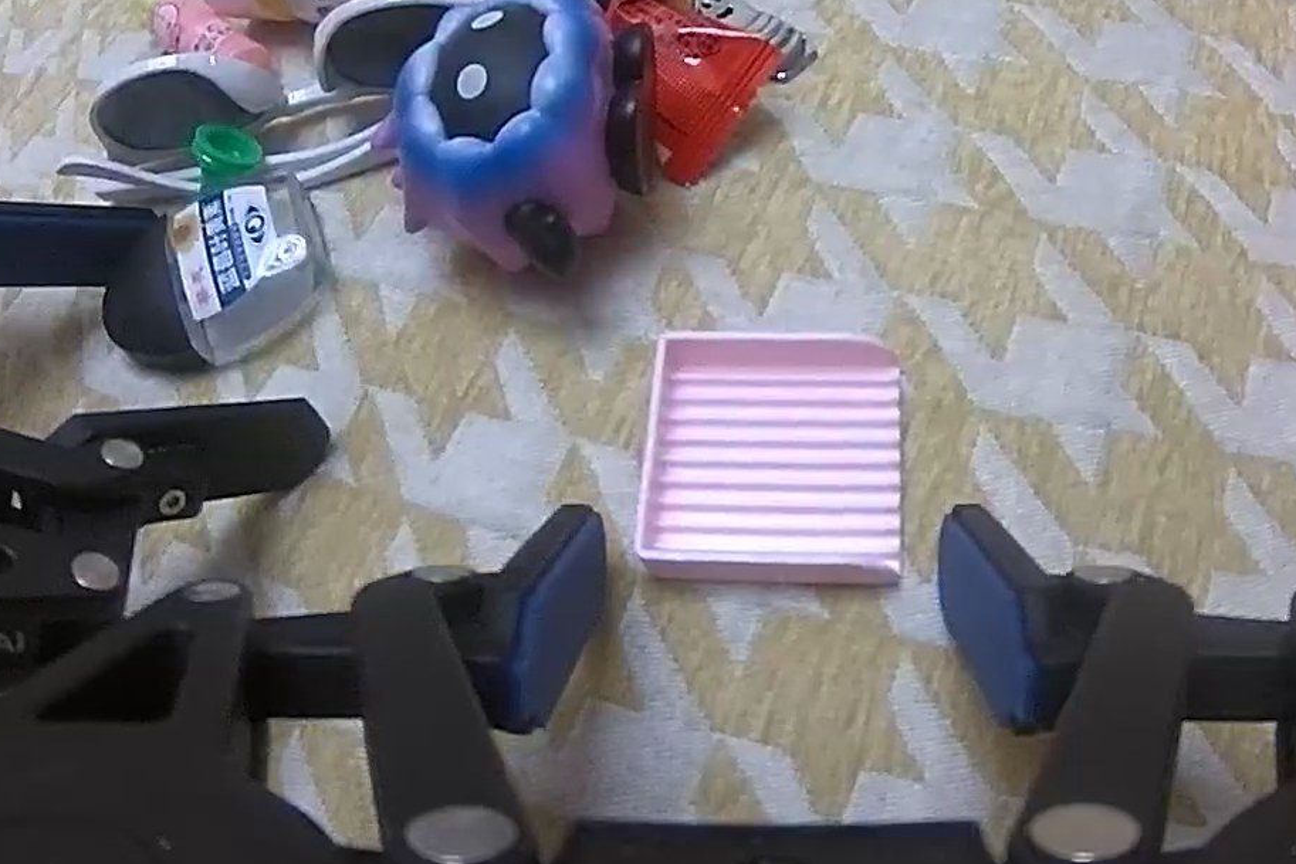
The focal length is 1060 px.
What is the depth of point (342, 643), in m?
0.087
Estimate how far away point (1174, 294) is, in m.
0.192
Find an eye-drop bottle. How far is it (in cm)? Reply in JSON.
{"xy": [226, 274], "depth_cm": 19.5}
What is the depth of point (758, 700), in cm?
15.6
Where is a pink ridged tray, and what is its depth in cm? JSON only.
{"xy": [775, 470], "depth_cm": 17.4}
